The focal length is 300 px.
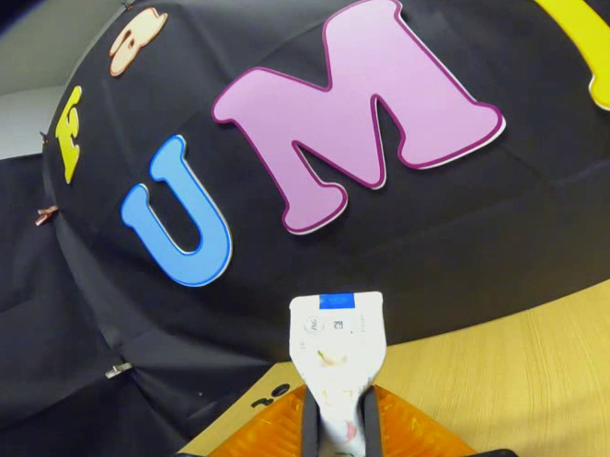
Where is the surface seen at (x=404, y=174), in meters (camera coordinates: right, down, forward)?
(0.138, -0.090, 0.396)

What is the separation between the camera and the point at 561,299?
348 millimetres

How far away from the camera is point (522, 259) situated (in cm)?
37.0

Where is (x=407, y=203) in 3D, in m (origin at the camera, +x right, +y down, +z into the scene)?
(0.148, -0.043, 0.413)

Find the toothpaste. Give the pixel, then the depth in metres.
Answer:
(337,350), 0.130 metres

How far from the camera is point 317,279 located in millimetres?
535

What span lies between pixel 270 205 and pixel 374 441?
45.1cm

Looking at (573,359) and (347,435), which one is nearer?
(347,435)

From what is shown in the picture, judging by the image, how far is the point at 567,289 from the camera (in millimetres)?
347

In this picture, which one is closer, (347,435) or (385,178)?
(347,435)

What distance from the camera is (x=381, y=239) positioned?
454 mm

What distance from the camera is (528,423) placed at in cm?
18.2

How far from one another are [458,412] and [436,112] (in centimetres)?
45.6

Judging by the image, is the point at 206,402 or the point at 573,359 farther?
the point at 206,402

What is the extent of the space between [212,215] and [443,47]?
0.508 metres

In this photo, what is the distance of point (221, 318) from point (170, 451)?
64.5 centimetres

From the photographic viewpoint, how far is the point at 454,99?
324mm

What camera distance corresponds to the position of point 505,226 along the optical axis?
1.192 feet
